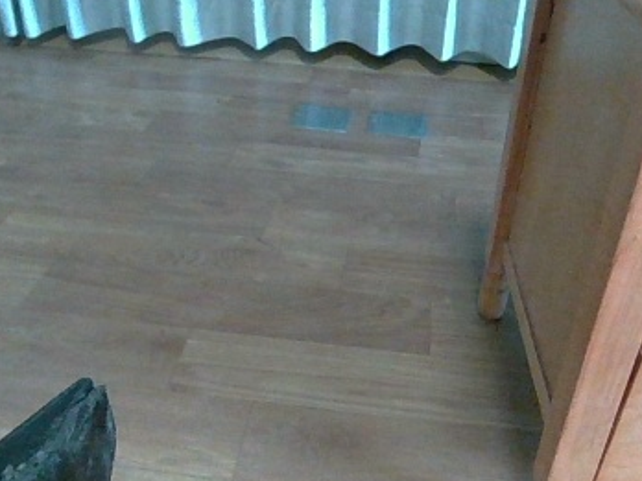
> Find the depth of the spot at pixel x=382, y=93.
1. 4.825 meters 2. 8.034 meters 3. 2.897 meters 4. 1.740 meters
4.
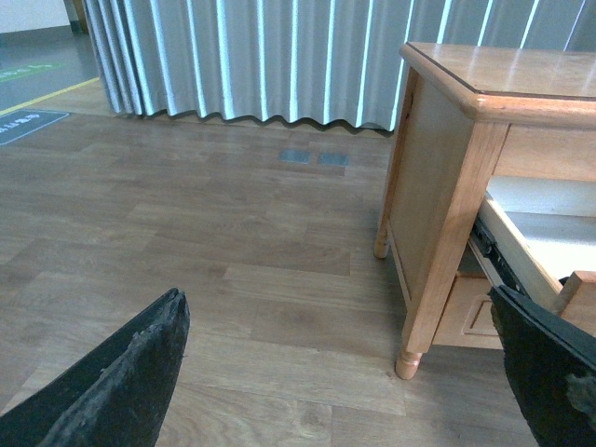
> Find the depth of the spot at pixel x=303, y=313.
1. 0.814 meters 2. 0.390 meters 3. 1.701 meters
1.
